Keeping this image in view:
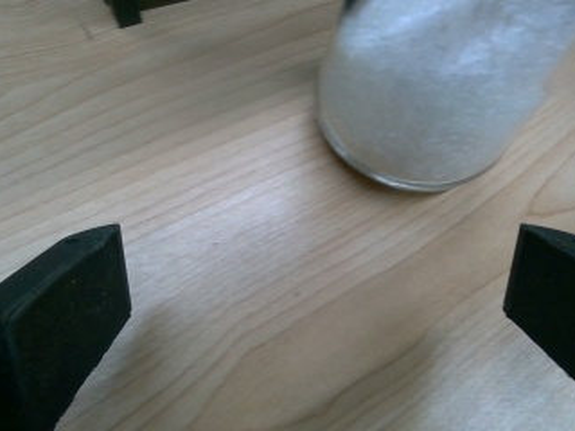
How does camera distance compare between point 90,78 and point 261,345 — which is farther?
point 90,78

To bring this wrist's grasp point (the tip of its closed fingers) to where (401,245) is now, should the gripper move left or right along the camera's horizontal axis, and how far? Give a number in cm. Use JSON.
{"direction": "right", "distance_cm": 3.3}

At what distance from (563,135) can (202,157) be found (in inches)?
5.85

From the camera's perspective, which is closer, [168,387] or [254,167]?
[168,387]

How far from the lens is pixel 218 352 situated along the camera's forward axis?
0.112 meters

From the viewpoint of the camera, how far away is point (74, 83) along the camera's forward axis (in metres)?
0.147

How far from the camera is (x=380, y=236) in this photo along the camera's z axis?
13.7 cm

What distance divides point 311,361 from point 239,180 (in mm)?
65

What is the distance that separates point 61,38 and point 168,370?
141mm

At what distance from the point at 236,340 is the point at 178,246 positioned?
0.035 meters

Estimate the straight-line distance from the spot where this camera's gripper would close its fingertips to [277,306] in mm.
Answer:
25

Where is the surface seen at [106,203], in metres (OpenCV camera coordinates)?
(-0.060, -0.004, 0.127)

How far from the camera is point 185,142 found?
142 mm

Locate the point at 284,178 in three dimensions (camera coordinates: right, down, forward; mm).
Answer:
(-1, -13, 141)

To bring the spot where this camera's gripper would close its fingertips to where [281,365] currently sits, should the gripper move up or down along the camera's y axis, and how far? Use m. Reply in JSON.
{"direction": "down", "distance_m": 0.037}

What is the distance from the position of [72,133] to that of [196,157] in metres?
0.045

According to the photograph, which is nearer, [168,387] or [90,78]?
[168,387]

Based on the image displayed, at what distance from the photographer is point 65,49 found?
0.155m

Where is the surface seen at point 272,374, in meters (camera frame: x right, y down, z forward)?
(-0.004, 0.046, 0.111)

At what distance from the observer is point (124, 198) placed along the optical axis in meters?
0.128

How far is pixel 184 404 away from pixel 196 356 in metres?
0.013

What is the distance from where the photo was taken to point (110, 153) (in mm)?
135

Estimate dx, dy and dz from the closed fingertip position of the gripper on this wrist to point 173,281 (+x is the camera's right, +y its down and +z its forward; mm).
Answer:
(-42, 14, 6)

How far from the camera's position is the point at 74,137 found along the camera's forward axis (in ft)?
0.446

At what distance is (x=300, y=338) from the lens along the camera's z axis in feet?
0.384
